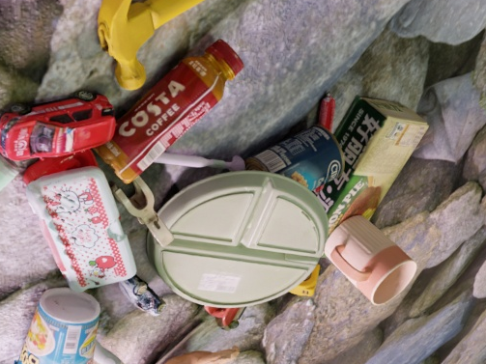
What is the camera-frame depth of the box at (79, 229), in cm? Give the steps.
Edge pixels: (55, 157), (105, 285)
Actual size parallel to the image plane ≈ 14.7 cm
Size in the image = √((105 − 55)² + (285 − 157)²) = 137 px
Focal length ≈ 890 px
Distance = focal length × actual size ÷ size in the image = 890 × 14.7 ÷ 137 = 95.5 cm
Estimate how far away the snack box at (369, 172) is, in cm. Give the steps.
Edge pixels: (404, 106), (329, 231)
Actual size parallel to the image plane ≈ 20.6 cm
Size in the image = √((404 − 329)² + (231 − 106)²) = 146 px
Distance = focal length × actual size ÷ size in the image = 890 × 20.6 ÷ 146 = 125.6 cm
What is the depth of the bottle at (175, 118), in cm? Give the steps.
Edge pixels: (109, 165), (233, 49)
Actual size parallel to the image plane ≈ 17.5 cm
Size in the image = √((233 − 109)² + (165 − 49)²) = 170 px
Distance = focal length × actual size ÷ size in the image = 890 × 17.5 ÷ 170 = 91.6 cm
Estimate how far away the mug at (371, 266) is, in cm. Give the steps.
Edge pixels: (337, 225), (403, 292)
Actual size parallel to the image plane ≈ 13.0 cm
Size in the image = √((403 − 337)² + (292 − 225)²) = 94 px
Distance = focal length × actual size ÷ size in the image = 890 × 13.0 ÷ 94 = 123.1 cm
